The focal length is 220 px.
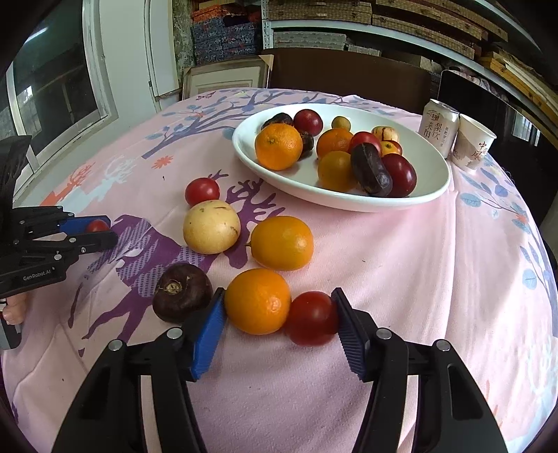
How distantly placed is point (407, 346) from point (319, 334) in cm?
4.7

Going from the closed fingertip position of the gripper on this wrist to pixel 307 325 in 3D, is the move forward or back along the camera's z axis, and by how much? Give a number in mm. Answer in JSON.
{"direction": "back", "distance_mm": 30}

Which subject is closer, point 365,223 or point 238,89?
point 365,223

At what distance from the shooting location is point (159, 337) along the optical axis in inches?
2.71

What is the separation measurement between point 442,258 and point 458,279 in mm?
24

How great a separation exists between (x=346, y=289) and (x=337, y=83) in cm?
109.0

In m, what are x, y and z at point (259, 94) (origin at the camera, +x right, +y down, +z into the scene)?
(-0.051, -0.355, 0.447)

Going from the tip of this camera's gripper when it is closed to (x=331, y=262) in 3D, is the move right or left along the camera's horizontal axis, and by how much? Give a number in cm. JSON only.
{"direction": "right", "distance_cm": 3.5}

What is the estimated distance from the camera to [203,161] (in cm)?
24.2

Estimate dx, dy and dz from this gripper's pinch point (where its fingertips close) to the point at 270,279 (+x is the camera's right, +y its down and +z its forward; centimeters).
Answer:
(-0.6, -1.5, -2.1)

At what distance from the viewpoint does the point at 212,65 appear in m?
0.953

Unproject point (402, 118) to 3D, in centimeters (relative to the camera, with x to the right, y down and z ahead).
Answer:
(26.7, -26.1, 36.2)

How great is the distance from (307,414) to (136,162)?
36.5 cm

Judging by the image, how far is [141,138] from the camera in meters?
0.329

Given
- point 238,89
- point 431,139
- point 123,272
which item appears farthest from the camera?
point 238,89

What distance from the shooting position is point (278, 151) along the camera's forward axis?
0.181m

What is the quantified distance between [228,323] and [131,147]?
1.240 ft

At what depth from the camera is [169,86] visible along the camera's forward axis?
3.401ft

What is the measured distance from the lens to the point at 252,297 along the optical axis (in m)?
0.101

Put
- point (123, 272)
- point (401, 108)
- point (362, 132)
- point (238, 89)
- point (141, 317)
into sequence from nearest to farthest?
point (141, 317) < point (123, 272) < point (362, 132) < point (238, 89) < point (401, 108)

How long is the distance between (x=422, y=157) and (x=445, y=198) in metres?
0.064

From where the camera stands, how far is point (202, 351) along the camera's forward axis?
7.3cm

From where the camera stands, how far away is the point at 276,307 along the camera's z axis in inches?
4.01

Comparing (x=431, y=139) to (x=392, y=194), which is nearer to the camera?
(x=392, y=194)

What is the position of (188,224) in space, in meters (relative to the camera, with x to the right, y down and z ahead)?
(-0.063, -0.009, 0.138)

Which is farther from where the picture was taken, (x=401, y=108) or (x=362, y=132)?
(x=401, y=108)

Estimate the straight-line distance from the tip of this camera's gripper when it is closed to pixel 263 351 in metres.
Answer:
0.036
